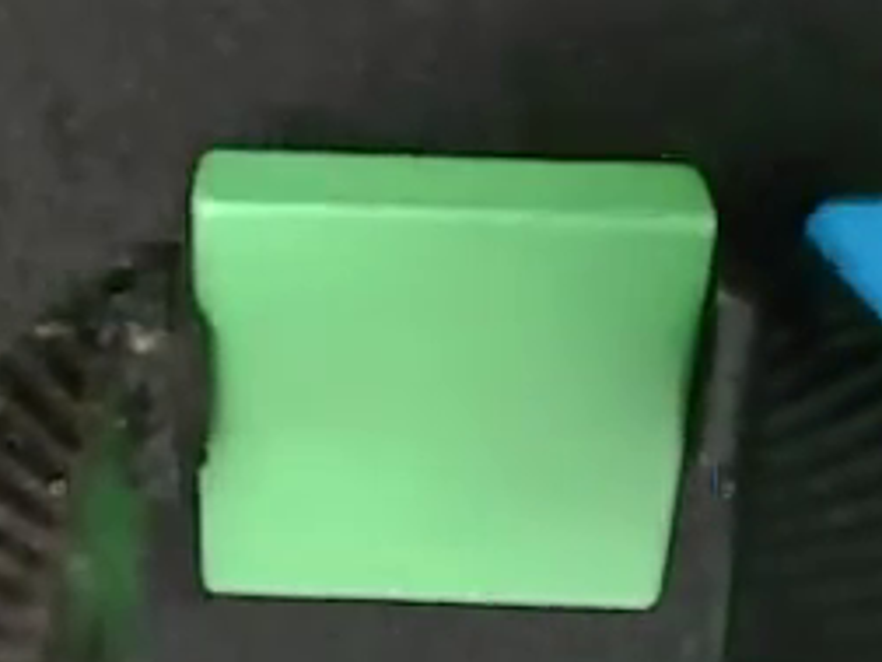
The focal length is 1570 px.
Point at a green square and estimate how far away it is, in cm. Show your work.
Position in the image: (456, 345)
Edge pixels: (215, 371), (687, 389)
Span in the image = sqrt((687 - 215)^2 + (389 - 371)^2) = 472 px
Actual span ≈ 3.7 cm
Depth = focal length * actual span / span in the image = 1570 * 3.7 / 472 = 12.3 cm
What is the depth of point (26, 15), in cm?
12.0
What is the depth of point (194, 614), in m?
0.150
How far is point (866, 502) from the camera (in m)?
0.099
